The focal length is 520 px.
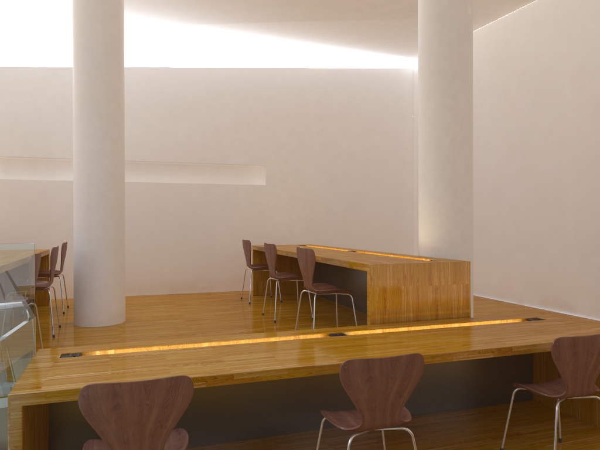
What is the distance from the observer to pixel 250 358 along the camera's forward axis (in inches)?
96.8

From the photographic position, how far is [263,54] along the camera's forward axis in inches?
274

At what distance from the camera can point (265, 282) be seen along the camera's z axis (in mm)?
6319

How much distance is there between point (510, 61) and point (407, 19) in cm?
123

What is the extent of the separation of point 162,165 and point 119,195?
7.08ft

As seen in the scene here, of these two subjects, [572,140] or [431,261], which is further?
[572,140]

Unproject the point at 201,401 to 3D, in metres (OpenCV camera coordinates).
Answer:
(-0.55, 0.99, 2.90)

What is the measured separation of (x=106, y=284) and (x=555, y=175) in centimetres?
433

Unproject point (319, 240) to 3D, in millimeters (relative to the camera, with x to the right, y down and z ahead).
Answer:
(260, 212, 7097)

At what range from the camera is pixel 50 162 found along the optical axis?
6218 millimetres

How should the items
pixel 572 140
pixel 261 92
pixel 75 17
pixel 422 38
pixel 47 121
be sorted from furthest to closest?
1. pixel 261 92
2. pixel 47 121
3. pixel 572 140
4. pixel 75 17
5. pixel 422 38

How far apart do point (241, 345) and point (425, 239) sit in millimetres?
1986

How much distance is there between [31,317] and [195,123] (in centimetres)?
428

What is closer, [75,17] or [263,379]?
[263,379]

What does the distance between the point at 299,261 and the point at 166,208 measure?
304 cm

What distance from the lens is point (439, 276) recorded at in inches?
136

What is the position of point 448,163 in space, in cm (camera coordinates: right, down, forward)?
(115, -48, 401)

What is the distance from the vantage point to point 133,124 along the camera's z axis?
6.31m

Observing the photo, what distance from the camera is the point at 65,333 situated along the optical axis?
4159 millimetres

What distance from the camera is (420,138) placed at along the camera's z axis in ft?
13.7

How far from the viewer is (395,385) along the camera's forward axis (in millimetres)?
2161

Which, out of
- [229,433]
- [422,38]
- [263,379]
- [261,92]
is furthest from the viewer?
[261,92]

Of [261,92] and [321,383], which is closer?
[321,383]
